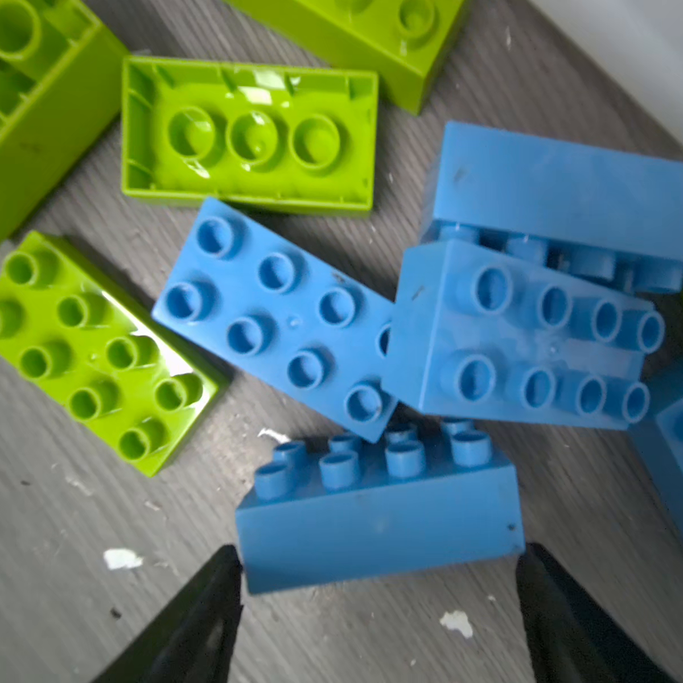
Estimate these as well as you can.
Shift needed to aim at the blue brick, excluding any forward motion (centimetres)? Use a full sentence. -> The in-plane displacement between the gripper axis and the blue brick amounts to 0.0 centimeters to the right and 1.7 centimeters up.
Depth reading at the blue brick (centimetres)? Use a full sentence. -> The distance between the lens and the blue brick is 8.5 centimeters.
